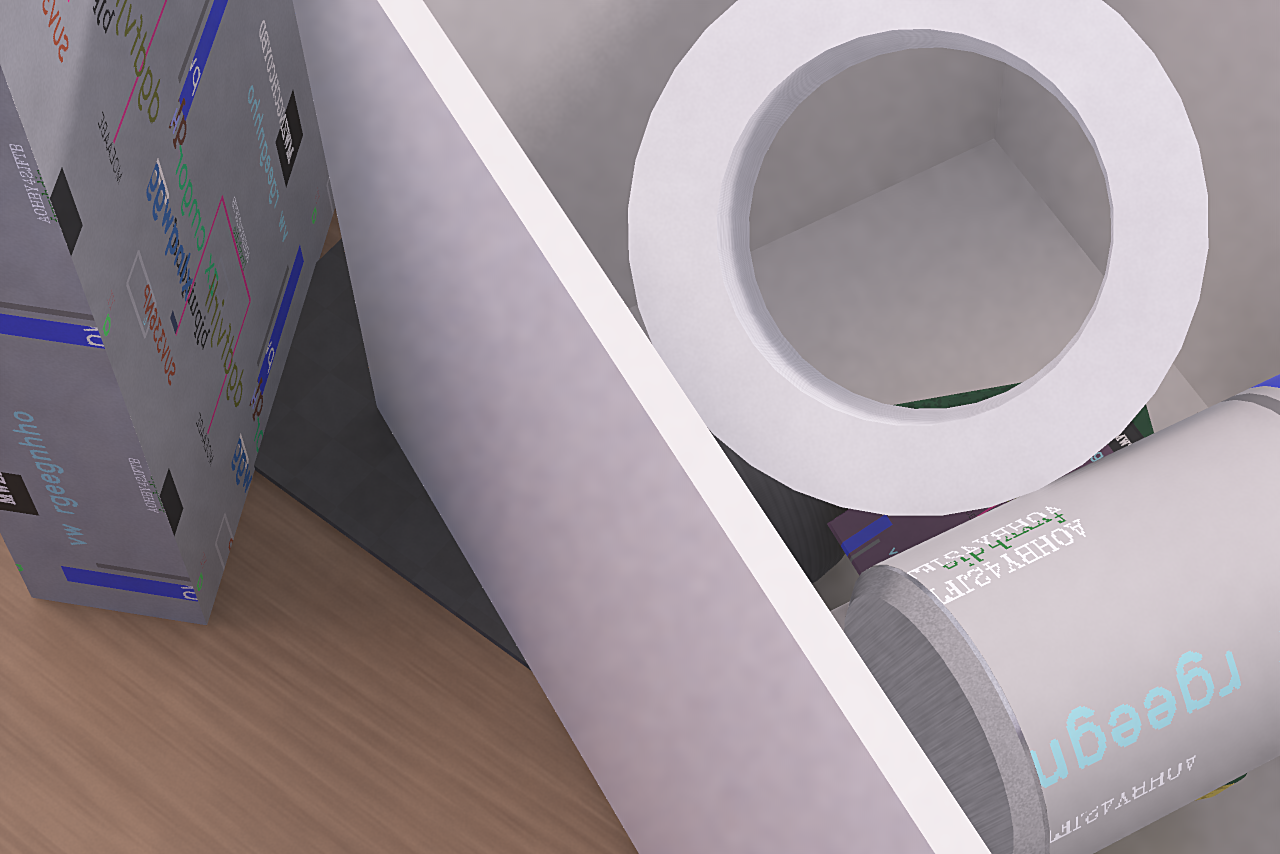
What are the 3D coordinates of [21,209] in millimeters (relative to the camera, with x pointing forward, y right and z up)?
(494, -122, 43)

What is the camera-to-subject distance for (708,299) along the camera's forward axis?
1.600 feet

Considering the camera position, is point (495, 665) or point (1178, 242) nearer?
point (1178, 242)

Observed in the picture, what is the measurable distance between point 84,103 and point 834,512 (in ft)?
0.681

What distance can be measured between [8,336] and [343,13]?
0.354 feet

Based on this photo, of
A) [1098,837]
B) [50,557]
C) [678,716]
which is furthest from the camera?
[50,557]

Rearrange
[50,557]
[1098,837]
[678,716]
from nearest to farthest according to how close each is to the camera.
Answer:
1. [1098,837]
2. [678,716]
3. [50,557]

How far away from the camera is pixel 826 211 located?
70.1 cm

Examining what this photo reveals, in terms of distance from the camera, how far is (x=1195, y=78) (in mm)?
598

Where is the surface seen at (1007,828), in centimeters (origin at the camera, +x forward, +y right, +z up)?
(44.9, 6.6, -7.2)

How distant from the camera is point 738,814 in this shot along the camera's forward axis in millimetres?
486

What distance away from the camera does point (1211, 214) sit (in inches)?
24.41

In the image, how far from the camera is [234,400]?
64.0 centimetres

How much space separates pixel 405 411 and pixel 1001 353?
0.536 ft

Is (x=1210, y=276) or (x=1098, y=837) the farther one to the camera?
(x=1210, y=276)

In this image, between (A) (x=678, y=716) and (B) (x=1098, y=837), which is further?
(A) (x=678, y=716)

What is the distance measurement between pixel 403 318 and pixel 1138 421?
0.176 metres

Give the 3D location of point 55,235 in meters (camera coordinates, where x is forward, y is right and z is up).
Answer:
(0.500, -0.117, 0.038)

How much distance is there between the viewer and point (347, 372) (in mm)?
682

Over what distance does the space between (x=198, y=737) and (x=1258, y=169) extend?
0.294m

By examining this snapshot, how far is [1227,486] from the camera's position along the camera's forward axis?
18.23 inches

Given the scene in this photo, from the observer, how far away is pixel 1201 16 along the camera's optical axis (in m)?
0.583

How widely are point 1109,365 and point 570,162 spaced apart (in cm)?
18.8
